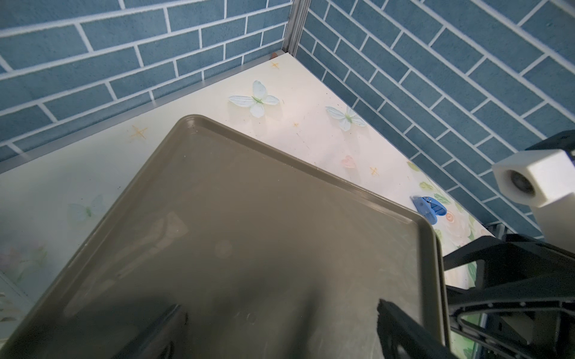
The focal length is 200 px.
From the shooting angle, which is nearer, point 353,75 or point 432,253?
point 432,253

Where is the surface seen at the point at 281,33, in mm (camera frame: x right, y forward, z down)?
(0, 540, -402)

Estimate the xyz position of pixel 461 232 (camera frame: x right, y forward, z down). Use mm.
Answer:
(408, 454, 85)

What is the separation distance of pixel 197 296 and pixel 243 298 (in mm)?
23

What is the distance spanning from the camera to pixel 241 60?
50.4 centimetres

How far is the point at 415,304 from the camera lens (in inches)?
5.14

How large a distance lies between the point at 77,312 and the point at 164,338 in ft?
0.155

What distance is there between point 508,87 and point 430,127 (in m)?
0.133

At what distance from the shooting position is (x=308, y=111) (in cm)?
48.7

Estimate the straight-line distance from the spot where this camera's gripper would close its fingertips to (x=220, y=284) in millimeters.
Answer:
34

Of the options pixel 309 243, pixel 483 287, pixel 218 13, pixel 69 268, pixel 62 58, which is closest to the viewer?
pixel 69 268

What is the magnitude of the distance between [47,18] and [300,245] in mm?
383

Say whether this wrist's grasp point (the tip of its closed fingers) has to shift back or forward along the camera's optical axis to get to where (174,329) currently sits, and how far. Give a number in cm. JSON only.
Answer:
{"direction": "back", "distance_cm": 1.7}

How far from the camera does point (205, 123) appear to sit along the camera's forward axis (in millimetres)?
142

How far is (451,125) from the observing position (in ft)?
1.503

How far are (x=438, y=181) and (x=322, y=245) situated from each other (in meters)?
0.581

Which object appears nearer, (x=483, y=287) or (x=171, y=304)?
(x=171, y=304)

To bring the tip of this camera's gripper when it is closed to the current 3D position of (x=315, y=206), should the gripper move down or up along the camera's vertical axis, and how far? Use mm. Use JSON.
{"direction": "up", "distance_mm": 41}

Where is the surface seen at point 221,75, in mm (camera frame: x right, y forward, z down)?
(-143, 478, -261)

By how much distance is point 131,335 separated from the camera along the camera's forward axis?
87 mm

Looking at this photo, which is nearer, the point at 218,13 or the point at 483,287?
the point at 483,287

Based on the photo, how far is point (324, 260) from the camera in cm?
12.5

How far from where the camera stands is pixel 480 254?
0.175 m

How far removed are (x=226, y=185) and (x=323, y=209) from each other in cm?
6.8

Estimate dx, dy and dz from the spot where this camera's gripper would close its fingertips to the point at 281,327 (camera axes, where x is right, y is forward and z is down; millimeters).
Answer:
(0, 8, 15)

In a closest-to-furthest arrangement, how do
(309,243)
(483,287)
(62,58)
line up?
(309,243), (483,287), (62,58)

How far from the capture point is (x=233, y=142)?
0.146m
